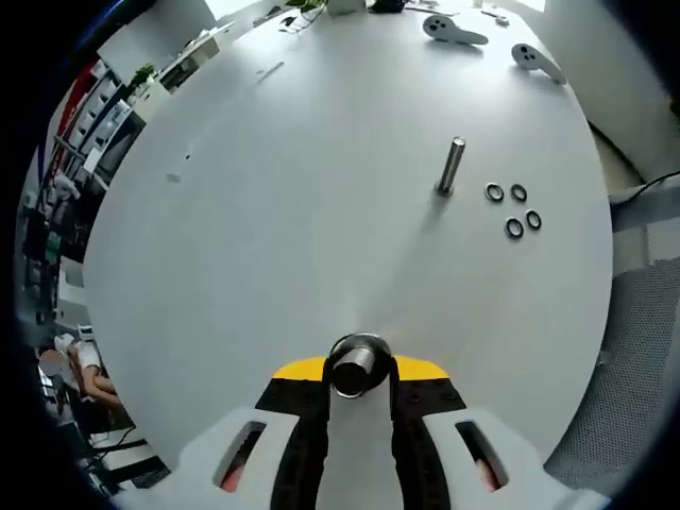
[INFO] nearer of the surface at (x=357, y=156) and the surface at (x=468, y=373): The surface at (x=468, y=373).
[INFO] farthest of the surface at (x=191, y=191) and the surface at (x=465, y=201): The surface at (x=191, y=191).
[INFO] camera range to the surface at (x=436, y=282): 153 millimetres.
